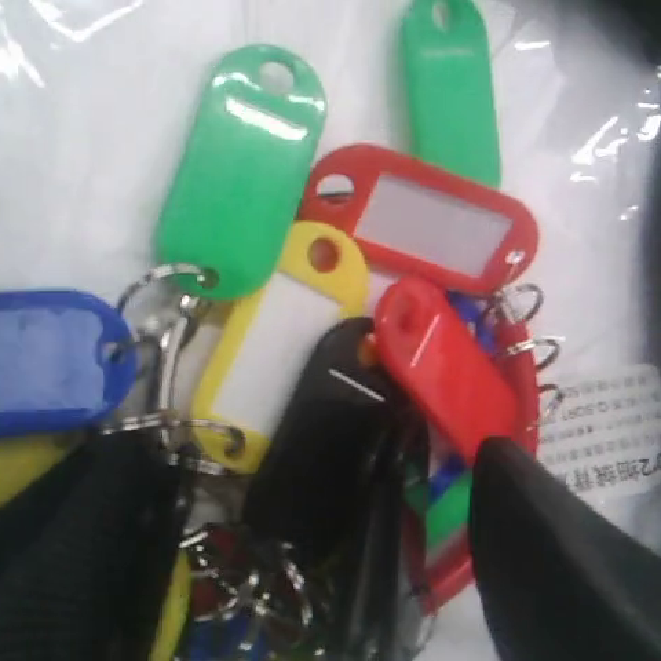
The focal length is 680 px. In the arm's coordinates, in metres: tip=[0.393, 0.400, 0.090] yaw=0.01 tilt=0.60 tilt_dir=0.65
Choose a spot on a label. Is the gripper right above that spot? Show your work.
Label: pixel (605, 444)
Spot straight below the gripper: (308, 481)
Gap right in the picture ≈ 0.069 m
Gap up in the picture ≈ 0.002 m
Picture right, in the arm's axes = (cos(yaw), sin(yaw)) = (cos(0.01), sin(0.01)) = (1.000, 0.010)
Picture up, in the arm's axes = (-sin(yaw), cos(yaw)) = (-0.010, 1.000)
Move = gap right · picture right + gap up · picture up = 0.069 · (1.000, 0.010) + 0.002 · (-0.010, 1.000) = (0.069, 0.003) m
New position = tip + move = (0.393, 0.400) + (0.069, 0.003) = (0.462, 0.403) m
Length of the move = √(0.069² + 0.003²) = 0.069 m
Lined up (within 0.02 m)? 0.069 ≥ 0.02, so no
